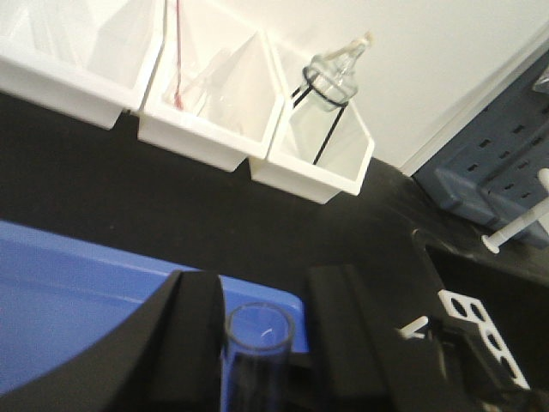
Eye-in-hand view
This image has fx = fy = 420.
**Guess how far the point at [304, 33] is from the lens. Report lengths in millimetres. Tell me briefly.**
Looks like 657 mm.

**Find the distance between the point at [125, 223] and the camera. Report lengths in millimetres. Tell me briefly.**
Roughly 400 mm from the viewpoint.

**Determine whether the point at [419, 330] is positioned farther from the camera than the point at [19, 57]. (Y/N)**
Y

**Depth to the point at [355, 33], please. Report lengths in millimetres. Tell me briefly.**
Maybe 671 mm.

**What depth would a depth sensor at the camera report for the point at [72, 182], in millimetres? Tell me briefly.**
The camera is 399 mm from the point at [72, 182].

